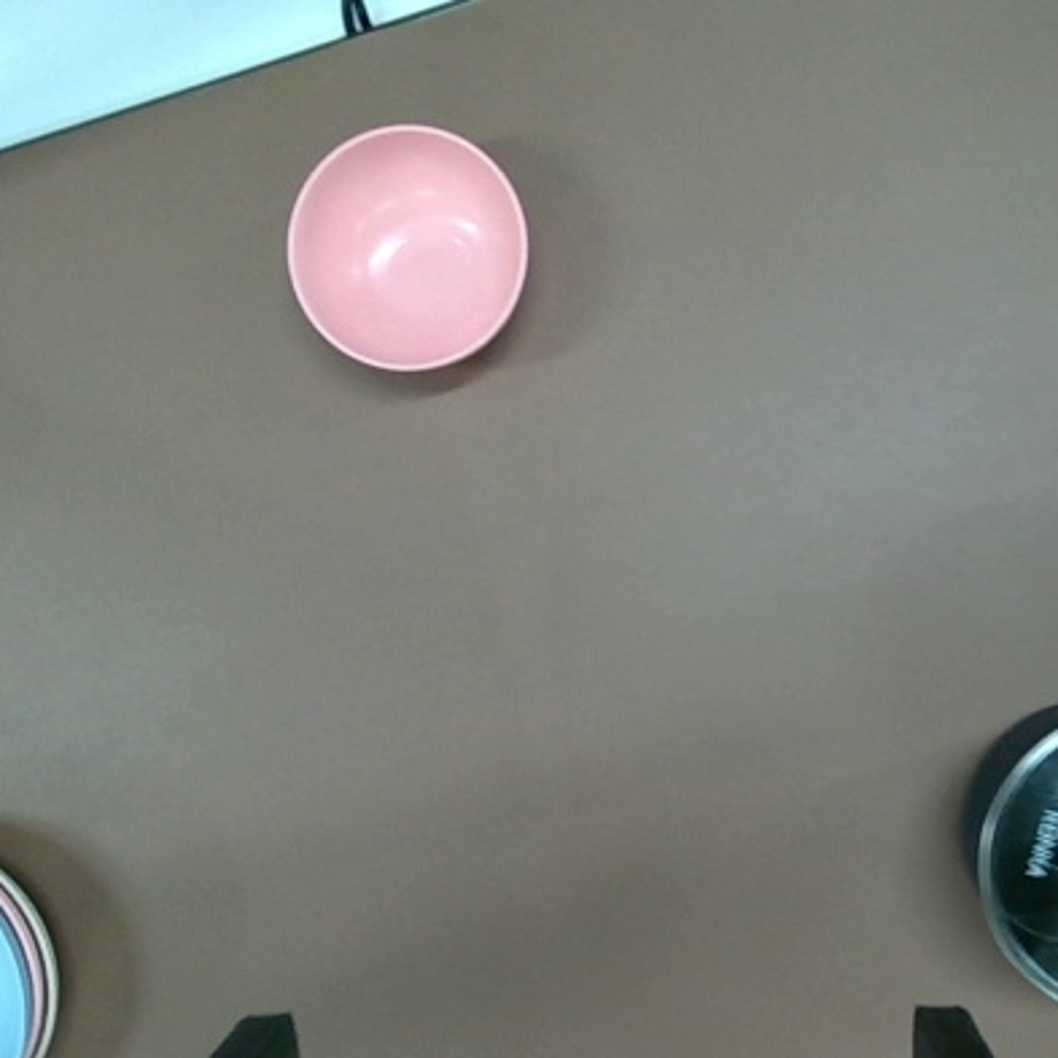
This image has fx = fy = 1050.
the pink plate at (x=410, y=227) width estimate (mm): 137
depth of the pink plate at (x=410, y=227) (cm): 62.6
